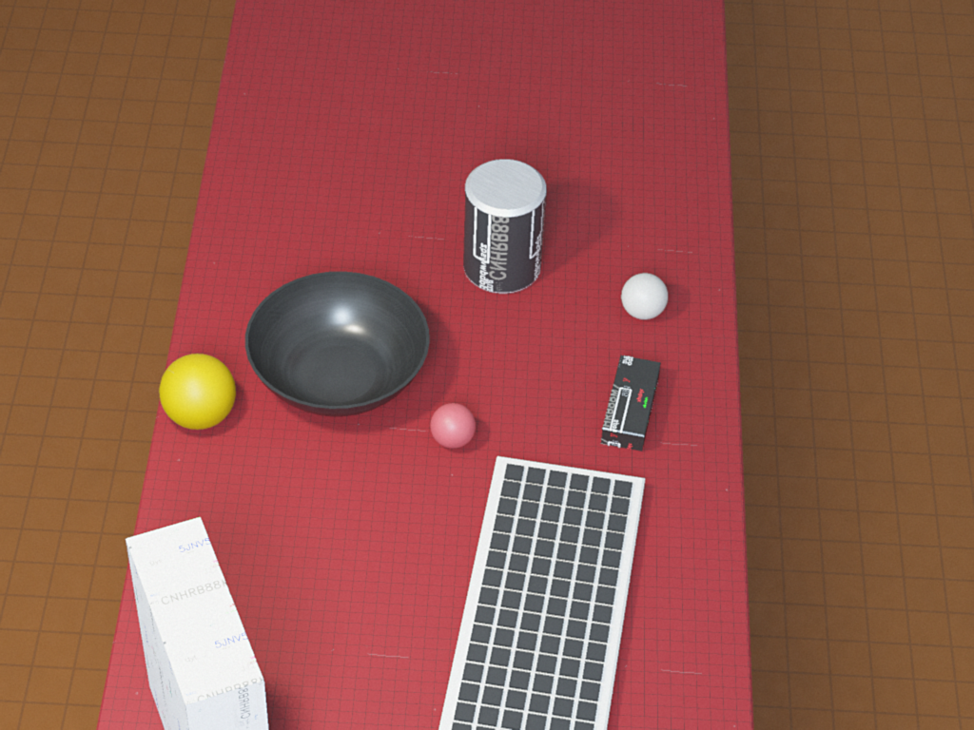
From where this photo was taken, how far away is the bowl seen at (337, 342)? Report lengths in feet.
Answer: roughly 6.5 ft
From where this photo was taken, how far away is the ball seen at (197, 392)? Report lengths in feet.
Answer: roughly 6.1 ft
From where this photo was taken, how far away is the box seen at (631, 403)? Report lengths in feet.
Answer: roughly 6.3 ft
